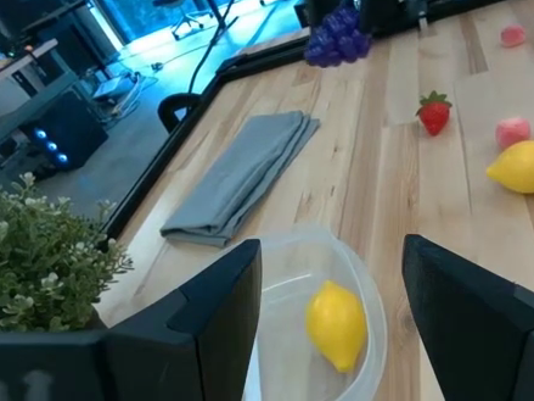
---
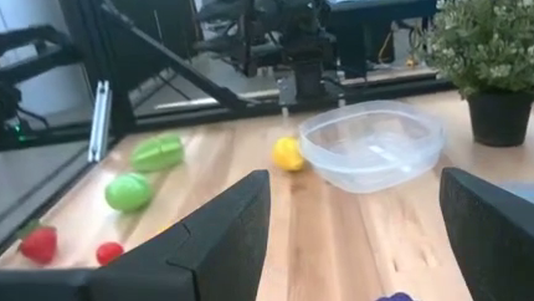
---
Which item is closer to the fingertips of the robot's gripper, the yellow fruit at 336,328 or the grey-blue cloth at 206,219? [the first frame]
yellow fruit
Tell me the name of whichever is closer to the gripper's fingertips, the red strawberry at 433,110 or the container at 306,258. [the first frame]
container
